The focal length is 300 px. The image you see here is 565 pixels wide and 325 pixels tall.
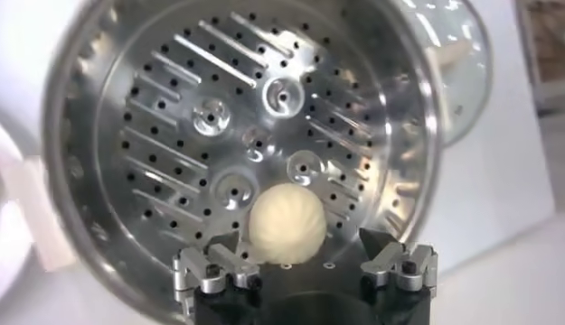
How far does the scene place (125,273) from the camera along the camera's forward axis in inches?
8.30

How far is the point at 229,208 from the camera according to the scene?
28.4 cm

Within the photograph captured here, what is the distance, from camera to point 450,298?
454 millimetres

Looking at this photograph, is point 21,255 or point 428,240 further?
point 428,240

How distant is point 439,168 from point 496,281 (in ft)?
1.103

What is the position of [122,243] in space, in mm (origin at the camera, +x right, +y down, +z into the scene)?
(-134, 68, 249)

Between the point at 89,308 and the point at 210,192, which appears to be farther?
the point at 89,308

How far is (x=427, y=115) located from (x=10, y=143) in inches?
17.66

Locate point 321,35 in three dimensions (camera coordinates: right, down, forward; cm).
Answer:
(3.9, -12.7, 29.9)

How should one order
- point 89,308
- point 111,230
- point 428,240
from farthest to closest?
point 428,240 > point 89,308 > point 111,230

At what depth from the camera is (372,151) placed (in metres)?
0.312

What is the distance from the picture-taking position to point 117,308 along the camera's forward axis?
0.398 metres

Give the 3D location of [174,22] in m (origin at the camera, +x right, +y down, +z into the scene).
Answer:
(-0.095, -0.124, 0.265)

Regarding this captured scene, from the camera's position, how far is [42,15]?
0.371m

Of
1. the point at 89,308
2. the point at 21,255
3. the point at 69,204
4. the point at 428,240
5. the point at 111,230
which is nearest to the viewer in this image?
the point at 69,204

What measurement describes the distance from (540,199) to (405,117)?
0.498 m

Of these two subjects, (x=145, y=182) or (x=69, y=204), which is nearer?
(x=69, y=204)

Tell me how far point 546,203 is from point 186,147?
0.690 meters

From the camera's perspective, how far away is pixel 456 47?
434 millimetres

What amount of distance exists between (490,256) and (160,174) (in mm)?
566

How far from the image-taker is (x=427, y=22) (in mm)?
498

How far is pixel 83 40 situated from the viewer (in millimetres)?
191

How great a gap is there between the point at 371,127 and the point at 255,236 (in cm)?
16.4
